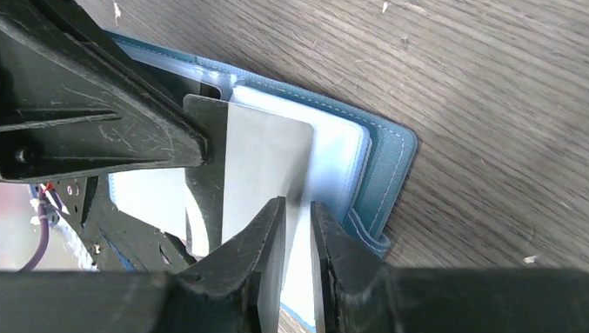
whats closer to the camera point <320, 187> or point <506, 76>
Options: point <320, 187> | point <506, 76>
Answer: point <506, 76>
I wonder if point <333, 283> is further away from the camera than point <296, 126>.
Options: No | Yes
Answer: No
What's the range from the camera to point <247, 116>?
Options: 8.7 cm | 15.4 cm
Answer: 15.4 cm
What's the z-distance of point <474, 46> from the camera?
Options: 5.5 cm | 7.9 cm | 3.8 cm | 11.4 cm
Answer: 11.4 cm
Can you estimate how far point <474, 46> is from point <247, 116>?
Options: 2.9 cm | 4.2 cm | 8.6 cm | 6.0 cm
Answer: 8.6 cm
